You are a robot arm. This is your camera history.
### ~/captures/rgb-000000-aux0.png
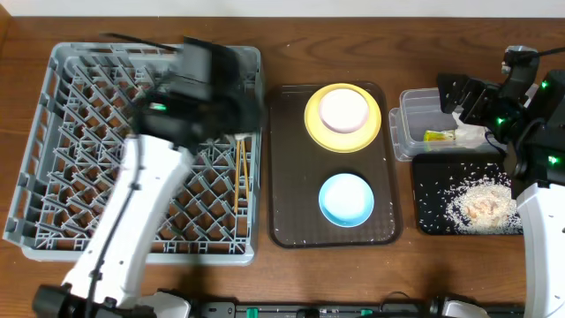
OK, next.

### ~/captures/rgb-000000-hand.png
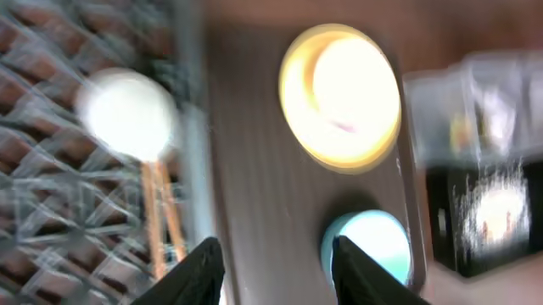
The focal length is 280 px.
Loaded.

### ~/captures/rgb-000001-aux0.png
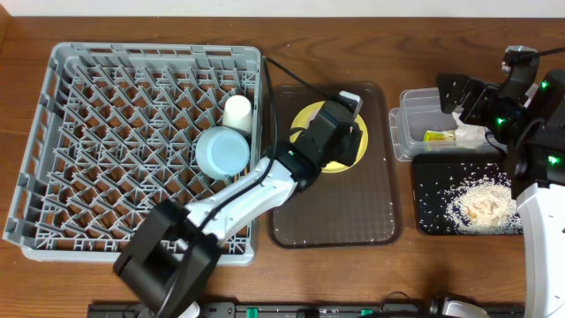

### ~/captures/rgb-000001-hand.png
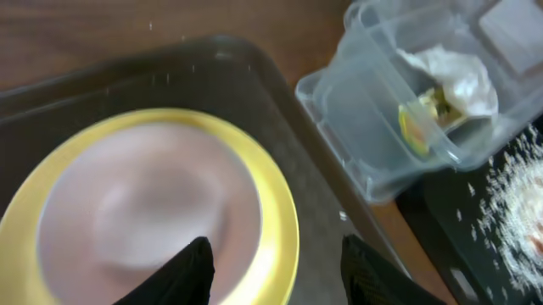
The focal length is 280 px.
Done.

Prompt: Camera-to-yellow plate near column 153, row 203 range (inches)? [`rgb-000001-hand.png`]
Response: 8.1 inches.

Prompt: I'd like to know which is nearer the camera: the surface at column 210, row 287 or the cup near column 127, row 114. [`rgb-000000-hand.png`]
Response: The surface at column 210, row 287.

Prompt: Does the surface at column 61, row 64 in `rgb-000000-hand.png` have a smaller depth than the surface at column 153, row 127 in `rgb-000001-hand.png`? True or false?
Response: False.

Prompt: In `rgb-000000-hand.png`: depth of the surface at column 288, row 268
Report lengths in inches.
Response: 13.8 inches.

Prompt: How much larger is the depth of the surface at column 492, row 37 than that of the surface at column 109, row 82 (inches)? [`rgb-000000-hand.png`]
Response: 12.2 inches.

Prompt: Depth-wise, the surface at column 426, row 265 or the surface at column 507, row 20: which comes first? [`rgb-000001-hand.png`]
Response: The surface at column 426, row 265.

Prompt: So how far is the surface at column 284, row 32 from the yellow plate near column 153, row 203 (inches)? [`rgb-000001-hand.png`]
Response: 8.7 inches.

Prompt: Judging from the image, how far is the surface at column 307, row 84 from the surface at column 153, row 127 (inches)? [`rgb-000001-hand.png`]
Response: 5.8 inches.

